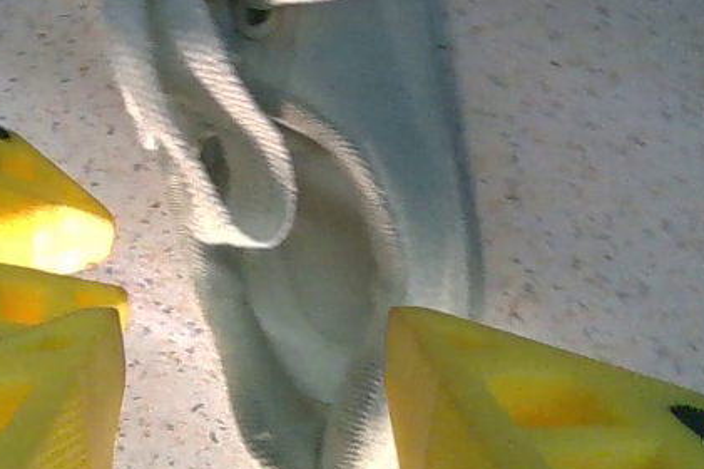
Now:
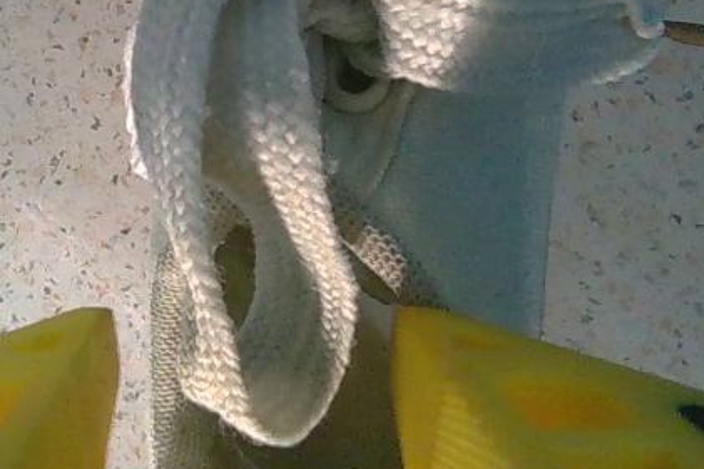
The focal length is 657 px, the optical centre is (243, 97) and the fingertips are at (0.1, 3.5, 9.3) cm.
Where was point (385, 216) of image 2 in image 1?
[296, 94]
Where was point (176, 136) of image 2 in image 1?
[141, 66]
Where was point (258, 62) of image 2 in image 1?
[176, 13]
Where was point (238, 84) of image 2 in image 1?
[168, 28]
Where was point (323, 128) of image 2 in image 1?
[233, 47]
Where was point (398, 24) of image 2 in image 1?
out of view
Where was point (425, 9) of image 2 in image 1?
out of view
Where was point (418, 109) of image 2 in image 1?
[301, 20]
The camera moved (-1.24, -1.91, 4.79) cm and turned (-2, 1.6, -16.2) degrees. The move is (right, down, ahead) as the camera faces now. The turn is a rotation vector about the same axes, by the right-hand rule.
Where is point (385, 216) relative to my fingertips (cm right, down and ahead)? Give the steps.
In image 1: (296, 94)
Lens distortion: small
Without the rotation = (296, 94) rotated by (2, -1.6, 16.2) degrees = (280, 84)
Shift in y = 84 - 216 = -132 px
Pixels from centre = 84 - 97 = -13 px
Depth = (focal length · move down - pixels from centre · move ahead) / shift = (657 · (-1.91) - (-13) · 4.79) / (-132) = (-1254.87 - (-62.27)) / (-132) = -1192.6 / (-132) = 9.0 cm
Right of the camera = (x - centre x) · depth / focal length = (385 - 243) · 9.0 / 657 = 1.9 cm
Down from the camera = (y - centre y) · depth / focal length = (216 - 97) · 9.0 / 657 = 1.6 cm
Offset = (right, down, depth) - fingertips = (1.9, 1.6, 9.0) - (0.1, 3.5, 9.3) = (1.8, -1.9, -0.3) cm
Between the fingers? maybe
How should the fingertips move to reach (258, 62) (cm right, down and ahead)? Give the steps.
In image 1: (176, 13)
Lens distortion: small
Without the rotation = (176, 13) rotated by (2, -1.6, 16.2) degrees = (187, -28)
Shift in y = -28 - 62 = -90 px
Pixels from centre = -28 - 97 = -125 px
Depth = (focal length · move down - pixels from centre · move ahead) / shift = (657 · (-1.91) - (-125) · 4.79) / (-90) = (-1254.87 - (-598.75)) / (-90) = -656.12 / (-90) = 7.3 cm
Right of the camera = (x - centre x) · depth / focal length = (258 - 243) · 7.3 / 657 = 0.2 cm
Down from the camera = (y - centre y) · depth / focal length = (62 - 97) · 7.3 / 657 = -0.4 cm
Offset = (right, down, depth) - fingertips = (0.2, -0.4, 7.3) - (0.1, 3.5, 9.3) = (0.1, -3.9, -2.0) cm
Between the fingers? no
